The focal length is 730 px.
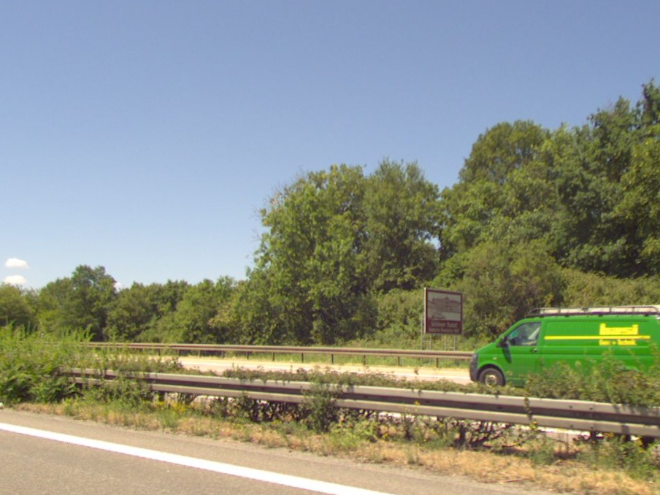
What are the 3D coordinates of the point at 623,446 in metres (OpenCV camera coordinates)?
(2.91, 1.91, 7.04)

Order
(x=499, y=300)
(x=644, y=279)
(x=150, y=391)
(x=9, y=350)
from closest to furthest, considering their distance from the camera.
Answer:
(x=150, y=391)
(x=9, y=350)
(x=644, y=279)
(x=499, y=300)

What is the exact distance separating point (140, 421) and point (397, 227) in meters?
40.1

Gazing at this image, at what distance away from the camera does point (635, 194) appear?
110 ft

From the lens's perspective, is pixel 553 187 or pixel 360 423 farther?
pixel 553 187

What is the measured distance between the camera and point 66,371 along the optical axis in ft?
47.7

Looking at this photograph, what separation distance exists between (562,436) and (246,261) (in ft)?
164

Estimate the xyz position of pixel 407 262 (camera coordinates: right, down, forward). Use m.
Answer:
(5.32, 1.06, 50.33)

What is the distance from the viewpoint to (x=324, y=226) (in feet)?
155

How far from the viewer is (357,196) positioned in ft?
178

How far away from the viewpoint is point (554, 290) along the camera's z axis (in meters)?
34.0

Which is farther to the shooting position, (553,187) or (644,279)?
(553,187)

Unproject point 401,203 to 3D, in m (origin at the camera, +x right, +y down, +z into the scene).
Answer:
(4.96, -2.88, 50.36)

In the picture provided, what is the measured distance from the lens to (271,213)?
182ft

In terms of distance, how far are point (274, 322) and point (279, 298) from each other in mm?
1482

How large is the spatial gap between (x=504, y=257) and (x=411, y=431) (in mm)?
24255

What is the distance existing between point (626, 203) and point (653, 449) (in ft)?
107

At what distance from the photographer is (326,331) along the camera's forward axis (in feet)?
143

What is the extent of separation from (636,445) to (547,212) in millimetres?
35365

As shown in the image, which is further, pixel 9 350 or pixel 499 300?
pixel 499 300

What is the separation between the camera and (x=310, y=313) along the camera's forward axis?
1775 inches

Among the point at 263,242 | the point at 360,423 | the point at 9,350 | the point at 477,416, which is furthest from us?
the point at 263,242

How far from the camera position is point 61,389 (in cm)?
1449
